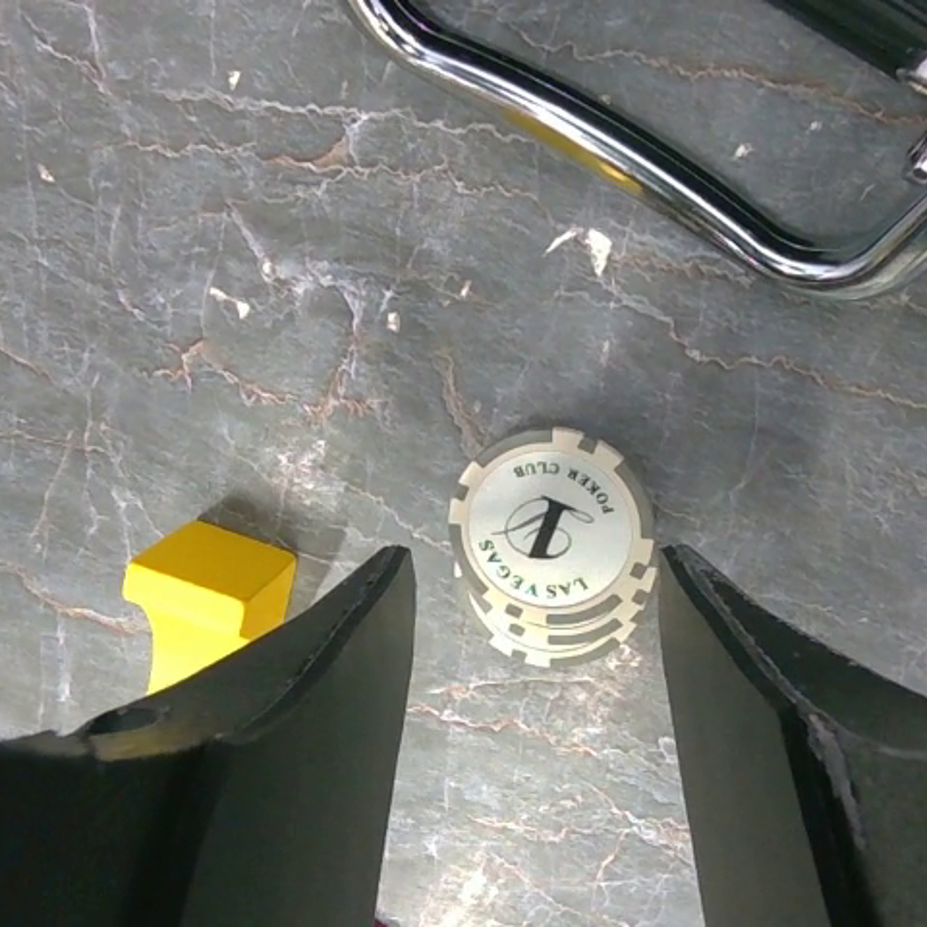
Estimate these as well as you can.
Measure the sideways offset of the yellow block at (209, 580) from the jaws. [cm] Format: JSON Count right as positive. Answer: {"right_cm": -6}
